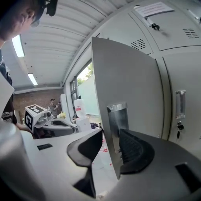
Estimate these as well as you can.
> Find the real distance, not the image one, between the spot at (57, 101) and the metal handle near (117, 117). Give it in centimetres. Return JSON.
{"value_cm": 490.5}
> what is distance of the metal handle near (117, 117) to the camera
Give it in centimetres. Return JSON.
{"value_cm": 10.2}
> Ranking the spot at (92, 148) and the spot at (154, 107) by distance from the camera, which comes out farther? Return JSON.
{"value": "spot at (154, 107)"}
